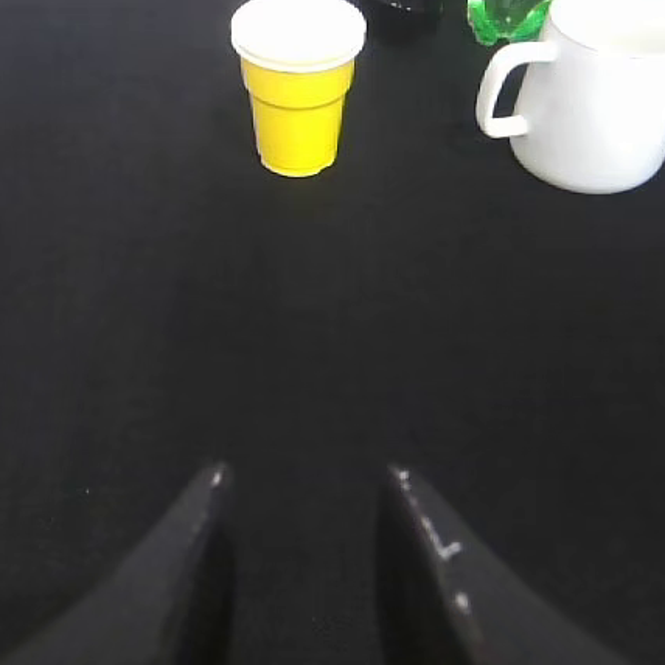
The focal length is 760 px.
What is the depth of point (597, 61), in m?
0.400
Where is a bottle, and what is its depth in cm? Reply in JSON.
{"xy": [507, 0], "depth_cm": 53.8}
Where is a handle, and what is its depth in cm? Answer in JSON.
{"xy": [541, 52], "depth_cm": 41.2}
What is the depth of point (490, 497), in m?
0.317
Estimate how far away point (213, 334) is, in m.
0.377
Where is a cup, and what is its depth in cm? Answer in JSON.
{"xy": [295, 39], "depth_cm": 43.5}
